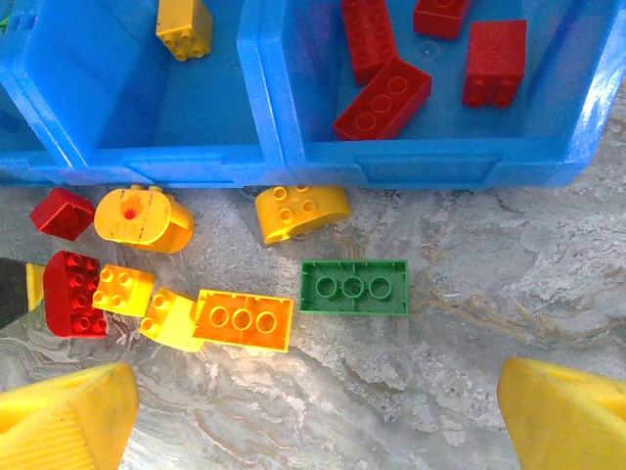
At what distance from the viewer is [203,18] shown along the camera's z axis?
0.31 metres

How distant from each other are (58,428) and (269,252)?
0.664 ft

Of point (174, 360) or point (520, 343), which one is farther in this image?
point (174, 360)

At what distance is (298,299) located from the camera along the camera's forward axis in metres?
0.25

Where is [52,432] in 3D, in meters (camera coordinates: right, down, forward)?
(-0.045, 0.034, 0.066)

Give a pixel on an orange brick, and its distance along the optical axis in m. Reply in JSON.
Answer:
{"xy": [244, 319], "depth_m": 0.240}

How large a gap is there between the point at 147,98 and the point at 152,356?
7.85 inches

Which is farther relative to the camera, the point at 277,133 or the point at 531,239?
the point at 531,239

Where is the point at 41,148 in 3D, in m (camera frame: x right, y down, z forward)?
(-0.247, -0.079, 0.342)

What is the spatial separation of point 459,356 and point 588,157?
0.407 feet

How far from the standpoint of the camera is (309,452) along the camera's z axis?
0.23m

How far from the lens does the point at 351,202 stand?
0.860ft

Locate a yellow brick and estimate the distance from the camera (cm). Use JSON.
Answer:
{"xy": [184, 27], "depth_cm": 29.7}

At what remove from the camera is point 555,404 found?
7.3 cm

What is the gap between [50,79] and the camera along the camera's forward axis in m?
0.23

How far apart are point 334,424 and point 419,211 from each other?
142 mm

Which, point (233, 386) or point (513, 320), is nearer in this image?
point (513, 320)

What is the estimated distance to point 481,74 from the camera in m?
0.23

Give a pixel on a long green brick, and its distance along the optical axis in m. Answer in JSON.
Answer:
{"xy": [354, 287], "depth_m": 0.229}

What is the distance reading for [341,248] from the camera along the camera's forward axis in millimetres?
255
